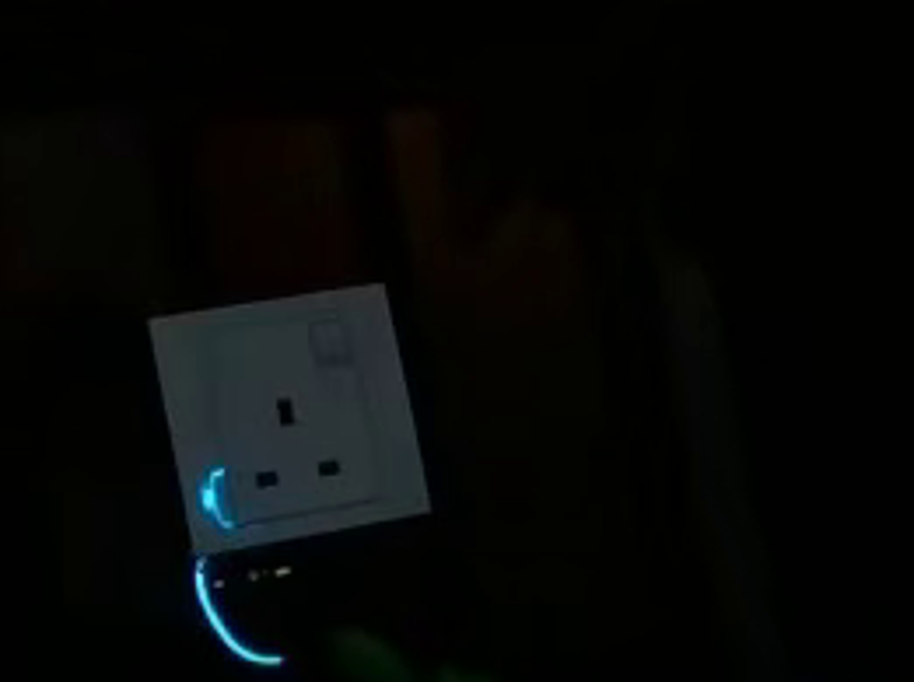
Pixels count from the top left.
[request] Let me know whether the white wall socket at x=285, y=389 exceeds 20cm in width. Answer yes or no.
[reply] No
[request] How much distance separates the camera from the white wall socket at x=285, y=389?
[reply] ~50cm
